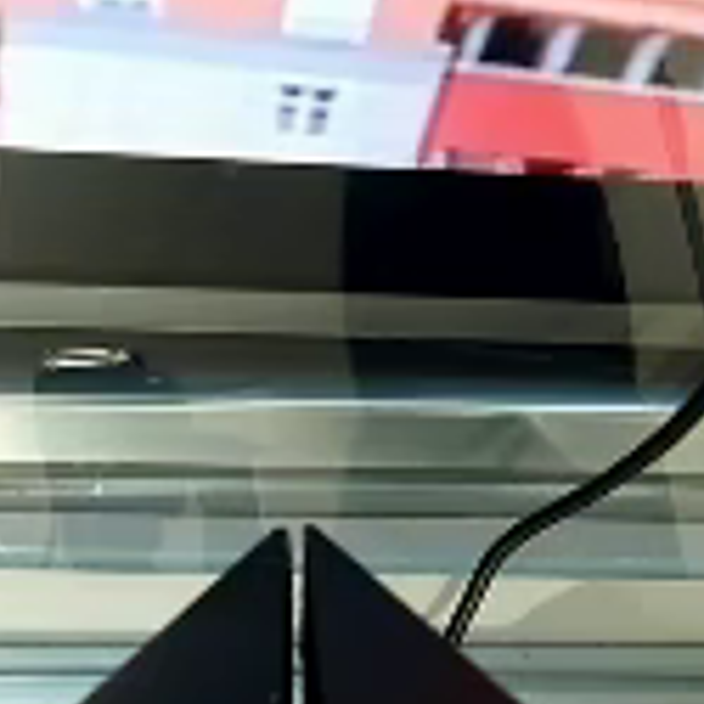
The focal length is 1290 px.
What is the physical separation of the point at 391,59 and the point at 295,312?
0.501 ft

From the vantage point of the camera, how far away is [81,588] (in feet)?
1.307

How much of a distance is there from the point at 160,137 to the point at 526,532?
18.6 centimetres

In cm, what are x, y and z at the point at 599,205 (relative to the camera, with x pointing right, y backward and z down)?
(7.3, -39.4, -4.3)

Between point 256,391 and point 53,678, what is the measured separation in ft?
0.423

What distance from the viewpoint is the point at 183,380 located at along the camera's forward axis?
1.255 feet

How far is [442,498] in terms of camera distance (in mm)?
404

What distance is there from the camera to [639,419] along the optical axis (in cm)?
39.6

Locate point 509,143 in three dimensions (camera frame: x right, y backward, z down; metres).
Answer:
(0.031, -0.262, -0.041)

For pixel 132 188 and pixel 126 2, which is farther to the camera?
pixel 132 188

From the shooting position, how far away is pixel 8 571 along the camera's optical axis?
39.2cm

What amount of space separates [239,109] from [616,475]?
0.186 meters

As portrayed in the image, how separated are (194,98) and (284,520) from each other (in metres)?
0.179

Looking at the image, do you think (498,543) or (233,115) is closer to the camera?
(233,115)

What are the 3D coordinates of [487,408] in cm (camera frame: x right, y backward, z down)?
(4.0, -39.3, 1.7)

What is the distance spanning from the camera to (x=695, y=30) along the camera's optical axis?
0.775 ft

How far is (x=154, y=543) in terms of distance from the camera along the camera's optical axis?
39.1 centimetres

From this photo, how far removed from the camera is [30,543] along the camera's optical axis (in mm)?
391

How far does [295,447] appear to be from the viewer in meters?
0.391

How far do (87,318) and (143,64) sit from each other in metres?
0.153
